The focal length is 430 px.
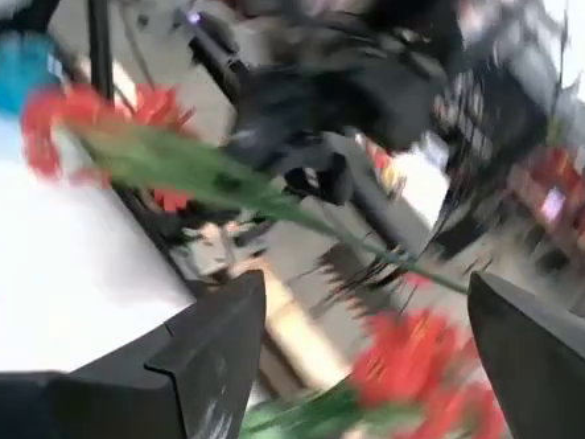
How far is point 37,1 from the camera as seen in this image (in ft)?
2.00

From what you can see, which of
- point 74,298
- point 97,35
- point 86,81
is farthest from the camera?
point 86,81

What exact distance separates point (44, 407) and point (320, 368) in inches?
26.41

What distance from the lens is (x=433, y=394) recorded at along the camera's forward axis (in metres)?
0.32

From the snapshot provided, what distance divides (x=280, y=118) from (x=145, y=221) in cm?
39.3

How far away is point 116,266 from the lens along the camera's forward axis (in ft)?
1.78

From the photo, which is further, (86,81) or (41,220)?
(86,81)

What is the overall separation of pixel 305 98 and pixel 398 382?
207mm

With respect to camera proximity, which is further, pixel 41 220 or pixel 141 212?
pixel 141 212

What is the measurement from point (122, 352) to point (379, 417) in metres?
0.35

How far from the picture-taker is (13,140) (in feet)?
1.82

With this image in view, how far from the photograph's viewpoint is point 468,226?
3.57 meters

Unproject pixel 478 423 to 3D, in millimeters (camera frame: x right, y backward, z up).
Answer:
(157, -344, -172)

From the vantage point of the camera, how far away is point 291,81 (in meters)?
0.27

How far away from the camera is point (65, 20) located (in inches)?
27.44

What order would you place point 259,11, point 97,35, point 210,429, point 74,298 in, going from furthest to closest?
point 97,35, point 74,298, point 259,11, point 210,429

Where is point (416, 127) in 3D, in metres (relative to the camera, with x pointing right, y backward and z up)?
(0.084, -0.280, 0.062)

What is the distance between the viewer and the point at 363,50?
27.8cm

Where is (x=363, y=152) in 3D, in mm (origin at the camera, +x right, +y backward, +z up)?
(171, -1003, 159)

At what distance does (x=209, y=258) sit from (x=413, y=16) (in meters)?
0.45

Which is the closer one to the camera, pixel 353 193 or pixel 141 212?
pixel 141 212

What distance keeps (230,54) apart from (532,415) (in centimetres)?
103.2

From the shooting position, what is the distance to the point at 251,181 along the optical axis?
27.7cm
